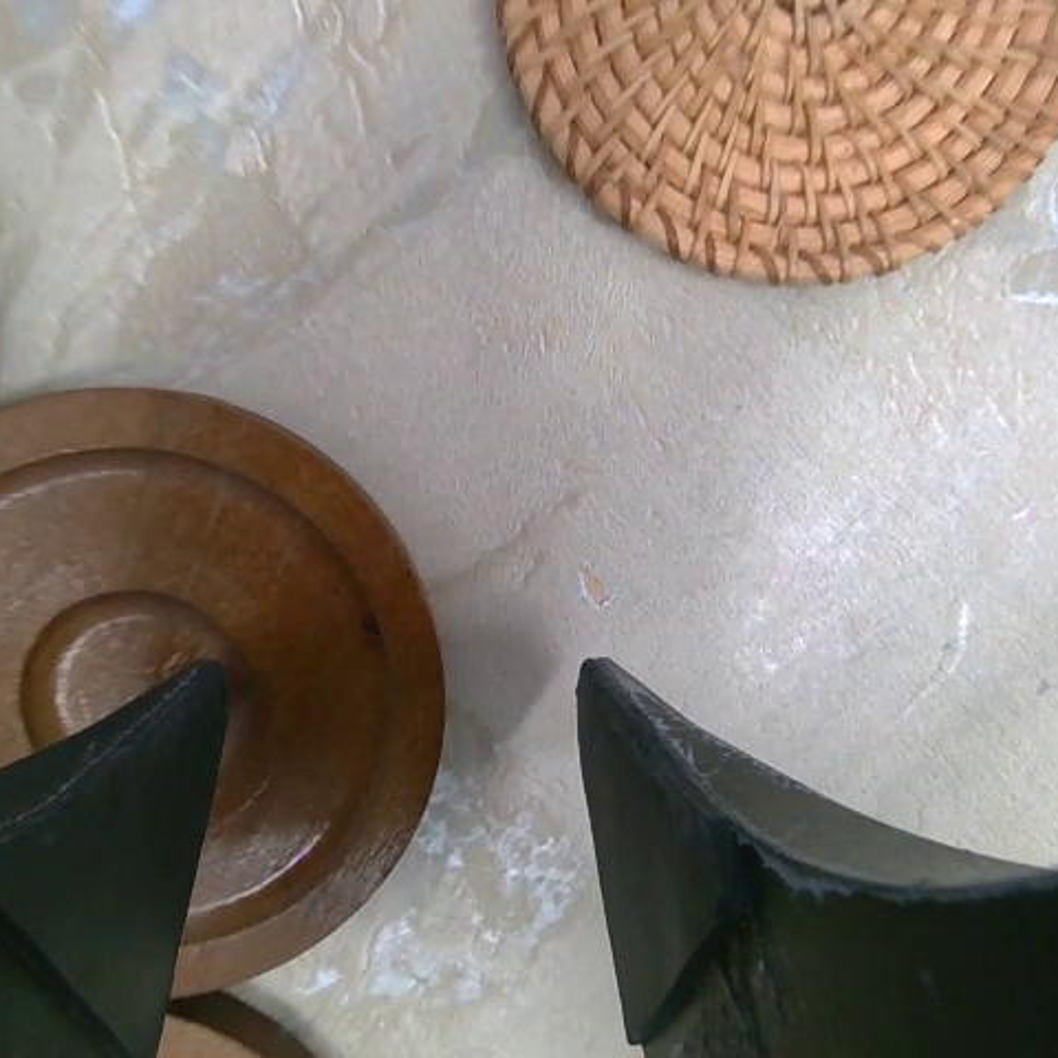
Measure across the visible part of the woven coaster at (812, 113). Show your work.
Real span ≈ 9.1 cm
Edge pixels: (543, 143), (1056, 143)
Span in the image = 1056 − 543 = 513 px
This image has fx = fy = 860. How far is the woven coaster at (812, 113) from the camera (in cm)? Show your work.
Distance from the camera = focal length × real span / span in the image = 860 × 9.1 / 513 = 15.3 cm
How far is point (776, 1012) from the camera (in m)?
0.065
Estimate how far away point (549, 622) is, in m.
0.161
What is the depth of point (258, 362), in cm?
15.1
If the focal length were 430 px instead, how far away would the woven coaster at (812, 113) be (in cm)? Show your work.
Distance from the camera = focal length × real span / span in the image = 430 × 9.1 / 513 = 7.6 cm
